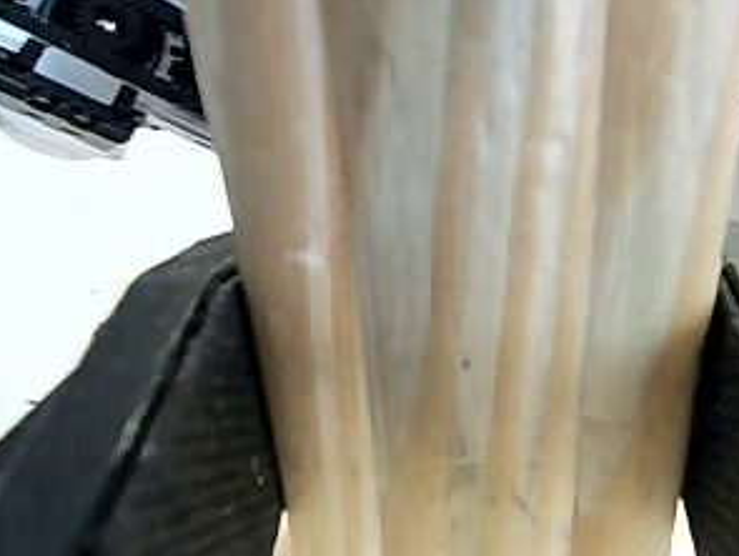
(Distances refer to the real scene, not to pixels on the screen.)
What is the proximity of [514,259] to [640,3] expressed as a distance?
0.024 m

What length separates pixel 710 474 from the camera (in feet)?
0.241

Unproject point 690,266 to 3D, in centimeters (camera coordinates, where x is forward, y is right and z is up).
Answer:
(6.8, 3.0, 0.1)

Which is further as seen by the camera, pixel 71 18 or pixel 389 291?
pixel 71 18

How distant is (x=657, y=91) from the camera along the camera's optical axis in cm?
6.0

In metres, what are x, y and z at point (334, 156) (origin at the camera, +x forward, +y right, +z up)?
(0.066, -0.003, 0.011)

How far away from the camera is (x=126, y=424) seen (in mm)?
61

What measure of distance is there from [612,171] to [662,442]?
0.031 m

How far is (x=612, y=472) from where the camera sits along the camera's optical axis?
3.05 inches

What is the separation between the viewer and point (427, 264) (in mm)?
68

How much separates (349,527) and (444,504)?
0.041 feet

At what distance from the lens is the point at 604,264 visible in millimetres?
66

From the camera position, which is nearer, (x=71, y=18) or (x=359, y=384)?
(x=359, y=384)

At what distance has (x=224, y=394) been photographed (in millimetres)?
74

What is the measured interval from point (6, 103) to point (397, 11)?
22.2 centimetres

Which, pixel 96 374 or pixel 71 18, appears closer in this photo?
pixel 96 374

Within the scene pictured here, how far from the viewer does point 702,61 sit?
0.196 feet

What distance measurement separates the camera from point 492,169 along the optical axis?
0.063 meters

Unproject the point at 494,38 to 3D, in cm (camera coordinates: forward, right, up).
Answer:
(5.9, 1.0, 1.9)
